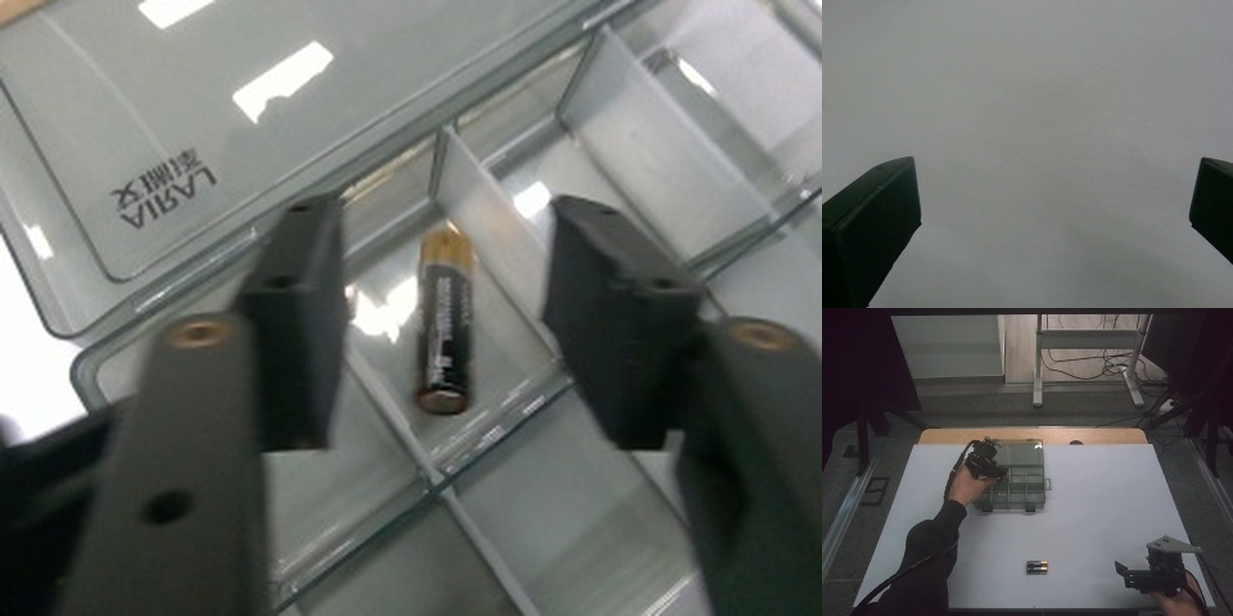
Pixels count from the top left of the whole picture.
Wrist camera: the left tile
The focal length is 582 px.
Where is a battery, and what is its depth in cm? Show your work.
Pixel: (445, 327)
Opposite edges: (442, 414), (447, 227)
Size in the image = √((447 - 442)² + (414 - 227)²) = 187 px
Actual size ≈ 4.9 cm
Distance from the camera = focal length × actual size / size in the image = 582 × 4.9 / 187 = 15.3 cm
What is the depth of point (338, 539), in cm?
14.8
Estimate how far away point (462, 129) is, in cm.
17.5
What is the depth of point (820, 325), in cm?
13.8
